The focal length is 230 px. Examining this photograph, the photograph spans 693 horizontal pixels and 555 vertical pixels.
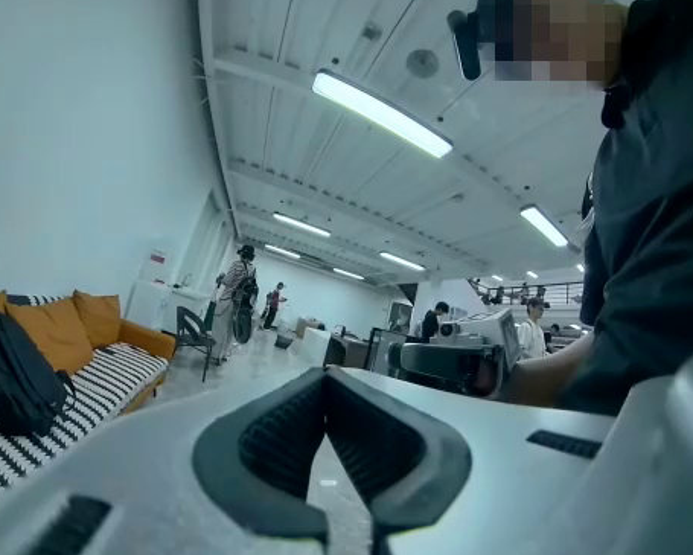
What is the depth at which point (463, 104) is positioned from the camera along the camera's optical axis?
156.4 cm

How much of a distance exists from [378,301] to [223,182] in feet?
13.505

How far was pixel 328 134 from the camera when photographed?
7.601 feet

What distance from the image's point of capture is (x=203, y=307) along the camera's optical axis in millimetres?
3452

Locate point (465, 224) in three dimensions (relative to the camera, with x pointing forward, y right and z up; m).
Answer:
(3.609, 2.000, 0.848)

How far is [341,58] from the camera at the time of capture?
1.371 metres

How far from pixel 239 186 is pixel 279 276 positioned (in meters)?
1.988

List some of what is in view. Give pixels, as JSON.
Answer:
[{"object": "backpack", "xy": [12, 371]}]

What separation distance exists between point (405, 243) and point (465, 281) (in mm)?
1677

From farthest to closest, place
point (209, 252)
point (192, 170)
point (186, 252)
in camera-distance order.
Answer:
point (209, 252), point (186, 252), point (192, 170)

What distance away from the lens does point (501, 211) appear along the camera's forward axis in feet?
9.616

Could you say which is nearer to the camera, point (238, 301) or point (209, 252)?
point (238, 301)

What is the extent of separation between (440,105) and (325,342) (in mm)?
3891

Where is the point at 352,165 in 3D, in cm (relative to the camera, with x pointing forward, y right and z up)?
(280.0, 10.0, 146.2)

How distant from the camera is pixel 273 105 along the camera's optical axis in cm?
197.3

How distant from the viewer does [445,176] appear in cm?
257.5

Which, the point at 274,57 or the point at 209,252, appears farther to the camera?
the point at 209,252

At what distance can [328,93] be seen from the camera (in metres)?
1.386
